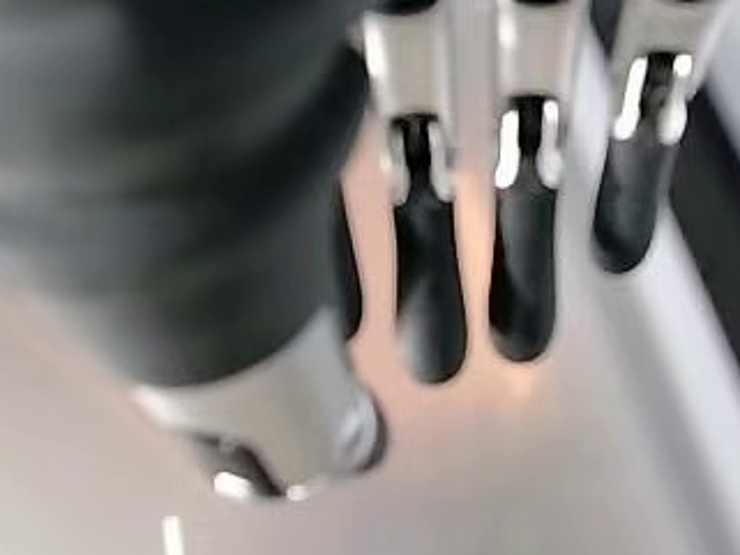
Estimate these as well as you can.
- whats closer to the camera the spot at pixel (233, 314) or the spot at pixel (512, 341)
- the spot at pixel (233, 314)
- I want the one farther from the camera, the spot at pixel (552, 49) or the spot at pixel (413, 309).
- the spot at pixel (413, 309)
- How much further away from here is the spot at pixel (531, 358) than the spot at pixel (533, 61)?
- 0.029 meters
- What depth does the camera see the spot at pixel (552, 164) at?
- 0.144 meters
